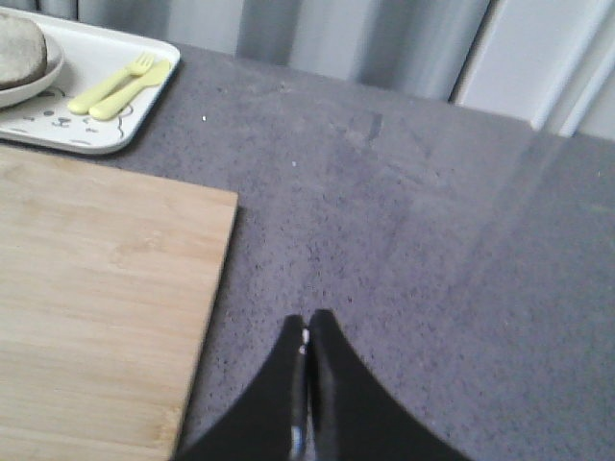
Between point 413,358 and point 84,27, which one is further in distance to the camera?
point 84,27

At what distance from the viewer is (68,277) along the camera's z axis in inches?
11.98

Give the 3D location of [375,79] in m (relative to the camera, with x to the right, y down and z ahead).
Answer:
(0.107, -0.212, 0.716)

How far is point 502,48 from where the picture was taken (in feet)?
2.164

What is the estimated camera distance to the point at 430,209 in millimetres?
483

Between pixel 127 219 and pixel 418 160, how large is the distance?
1.125 ft

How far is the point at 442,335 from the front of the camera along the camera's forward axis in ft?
1.161

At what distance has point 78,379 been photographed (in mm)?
255

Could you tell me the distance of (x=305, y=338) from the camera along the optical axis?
9.8cm

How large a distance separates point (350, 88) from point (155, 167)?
13.65 inches

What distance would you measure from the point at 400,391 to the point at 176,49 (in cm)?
51.1

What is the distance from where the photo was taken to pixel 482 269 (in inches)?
16.74

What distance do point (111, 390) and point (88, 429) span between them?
0.022 metres

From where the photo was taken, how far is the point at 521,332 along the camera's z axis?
0.373 m

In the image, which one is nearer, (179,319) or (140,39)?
(179,319)

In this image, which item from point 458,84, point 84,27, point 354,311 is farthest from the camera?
point 458,84

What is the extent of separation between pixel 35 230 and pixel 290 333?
0.292 meters

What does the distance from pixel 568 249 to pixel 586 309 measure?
86 millimetres

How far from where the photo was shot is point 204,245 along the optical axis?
35.2 cm

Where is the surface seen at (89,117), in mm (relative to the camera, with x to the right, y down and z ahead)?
(-215, -102, 477)

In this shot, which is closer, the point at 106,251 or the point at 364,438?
the point at 364,438

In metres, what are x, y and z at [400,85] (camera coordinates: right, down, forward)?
(0.145, -0.203, 0.720)

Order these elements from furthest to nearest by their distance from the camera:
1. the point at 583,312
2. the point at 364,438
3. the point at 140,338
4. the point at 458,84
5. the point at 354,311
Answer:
the point at 458,84, the point at 583,312, the point at 354,311, the point at 140,338, the point at 364,438
